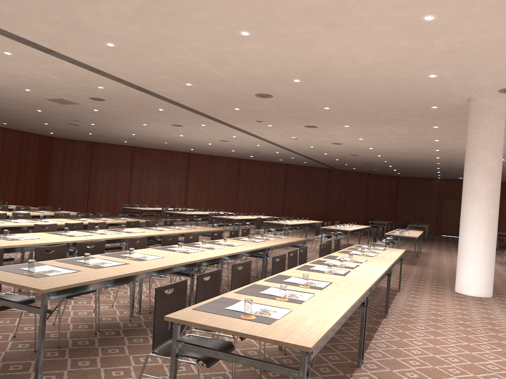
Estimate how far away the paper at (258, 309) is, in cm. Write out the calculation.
Endpoints: (225, 308), (291, 310)
Physical size ≈ 46.9 cm
Size in pixels = √((291 - 225)² + (310 - 308)²) = 66 px
Focal length ≈ 440 px
Depth = focal length × physical size / size in pixels = 440 × 46.9 / 66 = 312.7 cm
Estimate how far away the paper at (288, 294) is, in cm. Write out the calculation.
Endpoints: (264, 290), (310, 297)
Physical size ≈ 39.2 cm
Size in pixels = √((310 - 264)² + (297 - 290)²) = 47 px
Depth = focal length × physical size / size in pixels = 440 × 39.2 / 47 = 367.0 cm
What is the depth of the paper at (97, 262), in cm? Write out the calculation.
Endpoints: (77, 260), (119, 265)
Physical size ≈ 43.0 cm
Size in pixels = √((119 - 77)² + (265 - 260)²) = 42 px
Depth = focal length × physical size / size in pixels = 440 × 43.0 / 42 = 450.5 cm
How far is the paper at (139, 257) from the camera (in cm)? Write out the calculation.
Endpoints: (120, 255), (162, 256)
Physical size ≈ 48.7 cm
Size in pixels = √((162 - 120)² + (256 - 255)²) = 42 px
Depth = focal length × physical size / size in pixels = 440 × 48.7 / 42 = 510.2 cm
